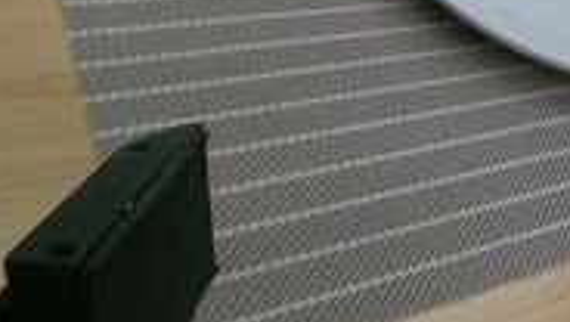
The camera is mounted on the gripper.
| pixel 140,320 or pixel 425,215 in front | pixel 140,320 |
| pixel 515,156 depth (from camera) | 0.226 m |
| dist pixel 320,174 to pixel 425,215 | 0.035 m |
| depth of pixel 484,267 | 0.201 m |
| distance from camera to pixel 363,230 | 0.200 m |
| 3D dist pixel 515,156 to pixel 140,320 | 0.176 m |
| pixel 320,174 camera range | 0.208 m |
